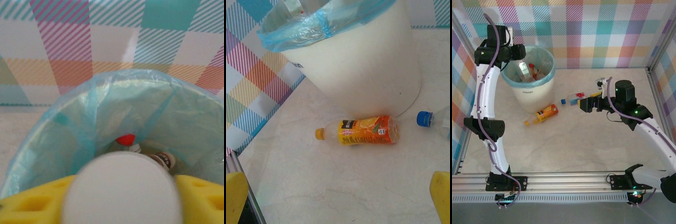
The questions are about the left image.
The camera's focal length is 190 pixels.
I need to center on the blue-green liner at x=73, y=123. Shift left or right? Left.
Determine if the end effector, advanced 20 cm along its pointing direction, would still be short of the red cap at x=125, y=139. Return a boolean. False
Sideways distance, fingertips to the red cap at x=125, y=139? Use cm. Left 0.3 cm.
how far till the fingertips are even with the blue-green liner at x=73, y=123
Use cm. 11.4 cm.
